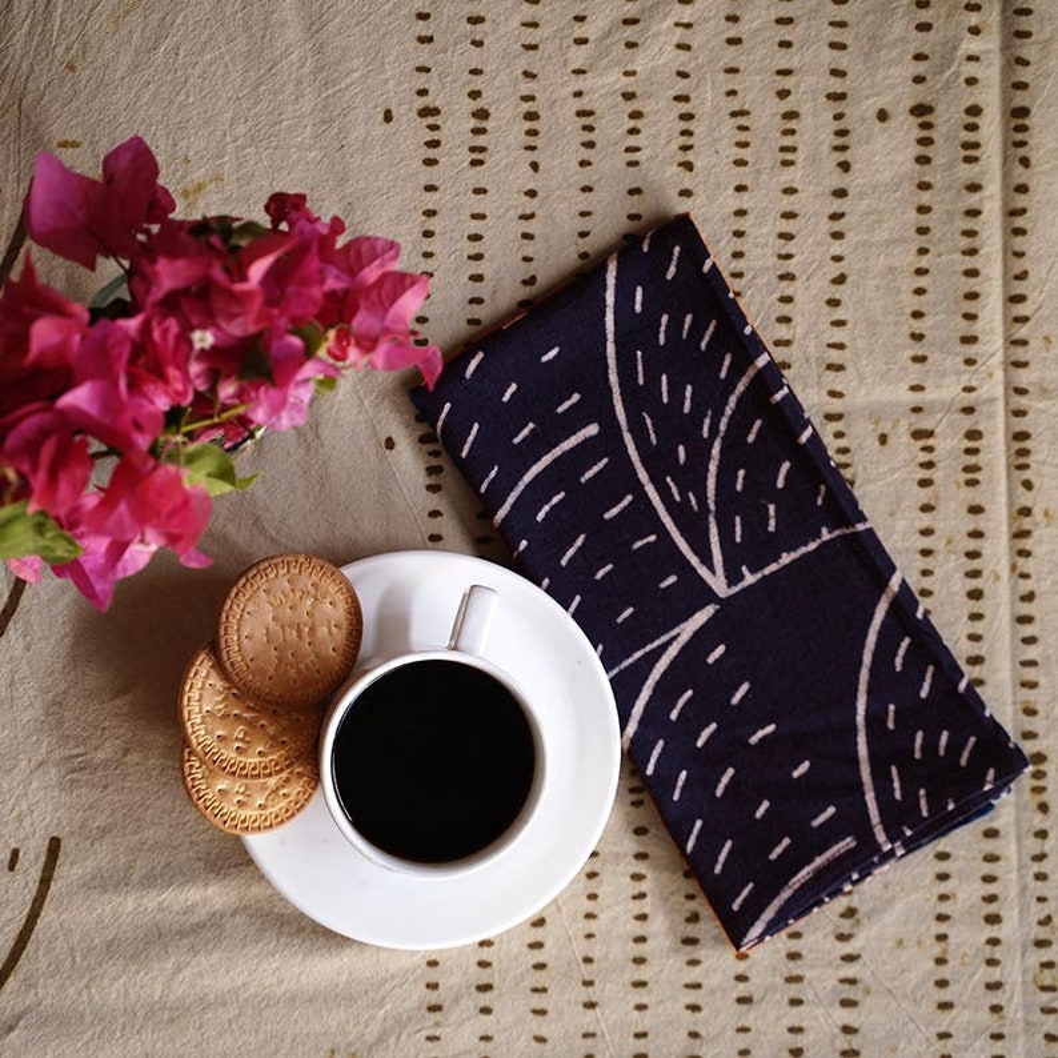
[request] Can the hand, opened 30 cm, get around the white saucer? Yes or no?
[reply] Yes
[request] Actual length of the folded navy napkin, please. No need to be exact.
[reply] Around 25 cm
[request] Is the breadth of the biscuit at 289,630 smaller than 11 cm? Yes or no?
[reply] Yes
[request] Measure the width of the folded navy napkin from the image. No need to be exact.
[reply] Around 13 cm
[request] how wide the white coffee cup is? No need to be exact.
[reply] Around 8 cm
